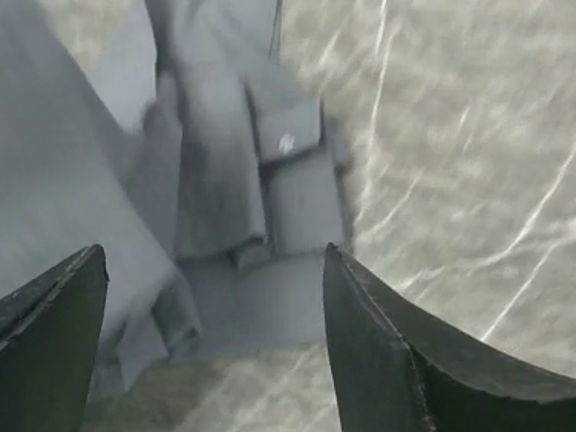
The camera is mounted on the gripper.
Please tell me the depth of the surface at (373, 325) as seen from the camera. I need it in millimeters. 97
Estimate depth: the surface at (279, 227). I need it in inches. 17.9
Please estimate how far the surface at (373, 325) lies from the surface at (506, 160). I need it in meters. 0.366
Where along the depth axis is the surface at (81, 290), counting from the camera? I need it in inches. 4.8
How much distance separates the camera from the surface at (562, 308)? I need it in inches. 15.6
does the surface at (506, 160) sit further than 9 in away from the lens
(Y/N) Y
